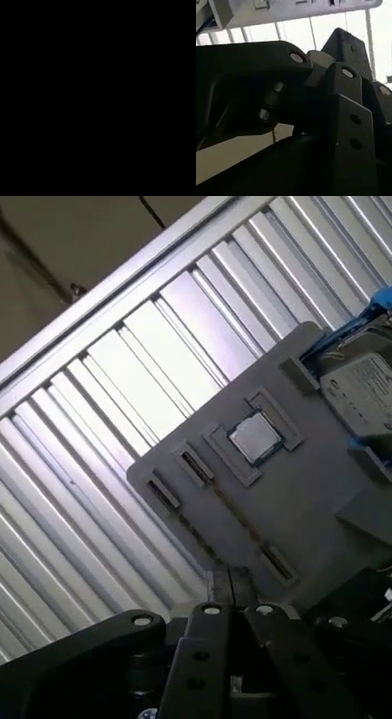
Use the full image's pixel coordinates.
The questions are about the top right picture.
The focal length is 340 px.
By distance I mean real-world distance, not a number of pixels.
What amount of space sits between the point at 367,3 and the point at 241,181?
301 millimetres

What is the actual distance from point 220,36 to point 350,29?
0.148 meters

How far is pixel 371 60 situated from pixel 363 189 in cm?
33.6

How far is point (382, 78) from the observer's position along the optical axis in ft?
1.326

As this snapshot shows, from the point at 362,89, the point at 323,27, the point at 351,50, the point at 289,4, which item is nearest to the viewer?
the point at 362,89

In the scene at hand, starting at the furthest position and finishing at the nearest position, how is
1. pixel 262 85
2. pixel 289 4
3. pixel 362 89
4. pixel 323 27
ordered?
pixel 323 27
pixel 289 4
pixel 362 89
pixel 262 85

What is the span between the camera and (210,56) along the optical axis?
0.095 meters

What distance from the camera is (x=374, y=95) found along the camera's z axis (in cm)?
11.7

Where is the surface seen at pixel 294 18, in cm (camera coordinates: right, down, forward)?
(0.0, -8.5, 36.3)

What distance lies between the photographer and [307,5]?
0.347 meters

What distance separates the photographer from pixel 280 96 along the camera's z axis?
109mm

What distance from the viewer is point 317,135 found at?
92mm

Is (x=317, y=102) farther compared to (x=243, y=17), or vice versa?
(x=243, y=17)

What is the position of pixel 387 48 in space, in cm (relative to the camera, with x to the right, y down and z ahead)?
(10.6, -5.6, 38.0)

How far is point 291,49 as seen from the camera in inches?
4.52

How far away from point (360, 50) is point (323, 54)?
0.072ft

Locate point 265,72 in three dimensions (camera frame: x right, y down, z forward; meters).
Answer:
(-0.008, -0.008, 0.100)

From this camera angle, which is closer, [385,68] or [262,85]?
[262,85]

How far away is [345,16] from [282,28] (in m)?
0.072

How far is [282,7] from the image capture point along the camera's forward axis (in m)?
0.354

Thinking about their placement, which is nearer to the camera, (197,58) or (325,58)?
(197,58)

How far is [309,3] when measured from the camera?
1.127ft

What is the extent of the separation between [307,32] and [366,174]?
318 millimetres
